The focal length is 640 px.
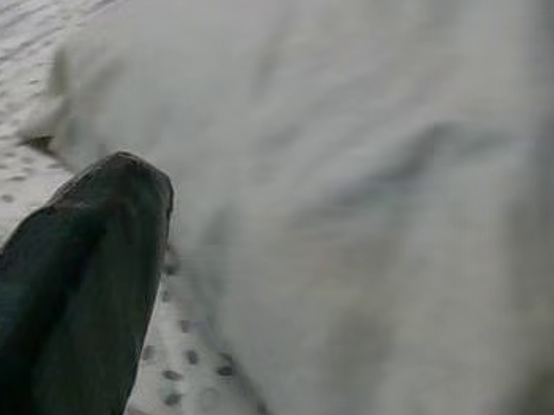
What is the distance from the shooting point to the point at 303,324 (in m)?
0.189

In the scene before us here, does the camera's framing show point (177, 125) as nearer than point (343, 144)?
No

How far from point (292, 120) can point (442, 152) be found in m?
0.058

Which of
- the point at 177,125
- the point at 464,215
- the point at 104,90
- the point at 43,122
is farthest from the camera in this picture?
the point at 43,122

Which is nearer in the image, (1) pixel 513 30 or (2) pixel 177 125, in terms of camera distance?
(1) pixel 513 30

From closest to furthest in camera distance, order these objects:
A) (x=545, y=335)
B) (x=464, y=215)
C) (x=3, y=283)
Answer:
(x=3, y=283), (x=545, y=335), (x=464, y=215)

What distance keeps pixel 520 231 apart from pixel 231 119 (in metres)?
0.117

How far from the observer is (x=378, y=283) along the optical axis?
0.179 metres

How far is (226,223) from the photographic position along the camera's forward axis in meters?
0.221

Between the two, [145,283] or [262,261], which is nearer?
[145,283]

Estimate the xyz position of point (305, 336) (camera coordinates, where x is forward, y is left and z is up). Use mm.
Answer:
(188, -8, -37)

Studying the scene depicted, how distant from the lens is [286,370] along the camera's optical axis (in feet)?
0.627

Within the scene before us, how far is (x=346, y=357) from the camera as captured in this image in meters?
0.178

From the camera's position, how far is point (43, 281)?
67mm

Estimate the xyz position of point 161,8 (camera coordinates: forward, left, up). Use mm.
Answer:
(321, 57, 98)

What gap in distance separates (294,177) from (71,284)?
14.3 cm

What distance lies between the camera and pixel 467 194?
17.8 centimetres

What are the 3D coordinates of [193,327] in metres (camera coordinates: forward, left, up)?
(0.317, 0.039, -0.057)

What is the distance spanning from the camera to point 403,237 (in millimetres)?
181

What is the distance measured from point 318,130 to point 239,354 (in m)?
0.078

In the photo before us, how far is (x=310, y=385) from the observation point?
0.183 meters

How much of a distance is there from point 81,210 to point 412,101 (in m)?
0.151

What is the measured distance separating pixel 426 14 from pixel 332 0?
0.142ft
